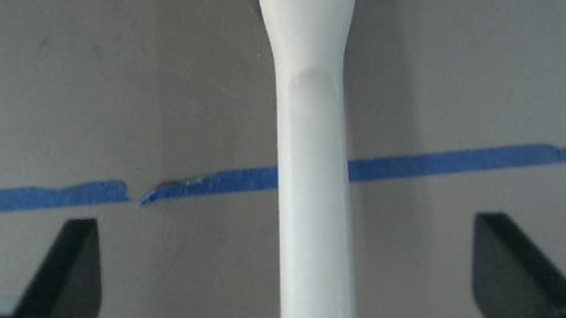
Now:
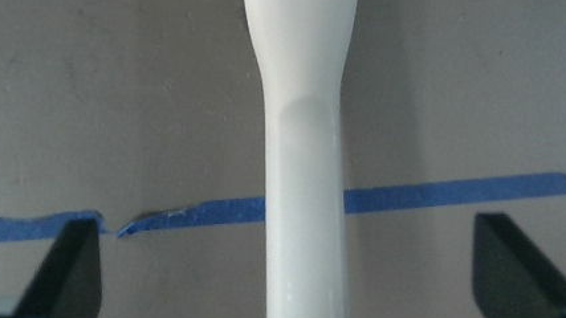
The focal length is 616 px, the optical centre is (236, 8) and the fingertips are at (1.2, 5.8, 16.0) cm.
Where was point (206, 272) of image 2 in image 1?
[221, 236]
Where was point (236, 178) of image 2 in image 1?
[249, 149]
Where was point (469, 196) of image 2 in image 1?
[463, 166]
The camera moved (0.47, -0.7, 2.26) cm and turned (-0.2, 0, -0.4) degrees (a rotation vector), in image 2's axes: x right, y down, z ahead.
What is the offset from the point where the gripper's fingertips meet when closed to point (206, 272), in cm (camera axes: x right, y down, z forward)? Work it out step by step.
Match in image 1: (221, 236)
Lens distortion: small
Without the rotation = (221, 236) rotated by (0.2, 0, 0.4) degrees = (219, 233)
Parallax in y = 233 - 272 = -39 px
Pixels from centre = 233 - 8 = 225 px
Depth = (focal length × move down - pixels from centre × move ahead) / parallax = (616 × (-0.7) - 225 × 2.26) / (-39) = (-431.2 - 508.5) / (-39) = -939.7 / (-39) = 24.1 cm
Right of the camera = (x - centre x) × depth / focal length = (206 - 236) × 24.1 / 616 = -1.2 cm
Down from the camera = (y - centre y) × depth / focal length = (272 - 8) × 24.1 / 616 = 10.3 cm
From the fingertips = (right, down, depth) - fingertips = (-1.2, 10.3, 24.1) - (1.2, 5.8, 16.0) = (-2.4, 4.5, 8.1) cm
Between the fingers? no
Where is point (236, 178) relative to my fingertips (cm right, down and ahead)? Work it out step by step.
Match in image 1: (249, 149)
Lens distortion: small
Without the rotation = (249, 149) rotated by (0.2, 0, 0.4) degrees = (248, 147)
Parallax in y = 147 - 178 = -31 px
Pixels from centre = 147 - 8 = 139 px
Depth = (focal length × move down - pixels from centre × move ahead) / parallax = (616 × (-0.7) - 139 × 2.26) / (-31) = (-431.2 - 314.14) / (-31) = -745.34 / (-31) = 24.0 cm
Right of the camera = (x - centre x) × depth / focal length = (236 - 236) × 24.0 / 616 = 0.0 cm
Down from the camera = (y - centre y) × depth / focal length = (178 - 8) × 24.0 / 616 = 6.6 cm
From the fingertips = (right, down, depth) - fingertips = (0.0, 6.6, 24.0) - (1.2, 5.8, 16.0) = (-1.2, 0.8, 8.0) cm
Between the fingers? no
